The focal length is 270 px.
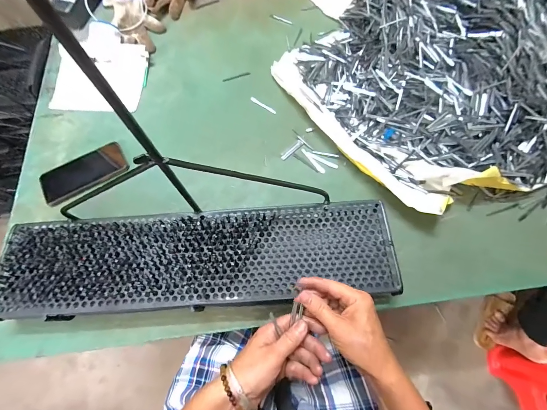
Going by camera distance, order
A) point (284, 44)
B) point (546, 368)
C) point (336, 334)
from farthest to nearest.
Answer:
point (546, 368), point (284, 44), point (336, 334)

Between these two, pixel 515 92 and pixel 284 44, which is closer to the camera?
pixel 515 92

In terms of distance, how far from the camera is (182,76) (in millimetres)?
637

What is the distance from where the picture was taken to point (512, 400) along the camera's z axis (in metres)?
0.858

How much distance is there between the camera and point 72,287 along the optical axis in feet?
1.268

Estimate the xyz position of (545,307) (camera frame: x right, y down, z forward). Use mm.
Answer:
(787, 298, 770)

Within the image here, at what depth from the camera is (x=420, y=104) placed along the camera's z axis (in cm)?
53.9

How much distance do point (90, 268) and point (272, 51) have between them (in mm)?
599

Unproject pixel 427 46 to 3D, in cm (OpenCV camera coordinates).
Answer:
(32.9, -34.0, 57.0)

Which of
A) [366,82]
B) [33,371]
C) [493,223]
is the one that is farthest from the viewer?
[33,371]

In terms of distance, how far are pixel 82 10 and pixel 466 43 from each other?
93.4 cm

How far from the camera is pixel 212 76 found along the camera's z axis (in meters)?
0.636

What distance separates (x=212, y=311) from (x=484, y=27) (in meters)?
0.769

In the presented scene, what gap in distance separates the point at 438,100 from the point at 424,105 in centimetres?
2.7

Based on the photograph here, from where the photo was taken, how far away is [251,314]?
453 millimetres

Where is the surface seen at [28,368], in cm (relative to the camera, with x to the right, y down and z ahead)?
(-82.3, 54.8, 89.2)

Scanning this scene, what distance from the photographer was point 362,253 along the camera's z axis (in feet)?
1.335

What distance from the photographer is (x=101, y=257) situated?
0.399 meters

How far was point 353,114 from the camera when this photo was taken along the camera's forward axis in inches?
21.97

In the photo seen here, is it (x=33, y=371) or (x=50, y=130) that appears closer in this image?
(x=50, y=130)

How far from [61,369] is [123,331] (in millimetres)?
769

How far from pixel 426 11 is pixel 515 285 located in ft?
1.863

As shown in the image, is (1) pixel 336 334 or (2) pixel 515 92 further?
(2) pixel 515 92
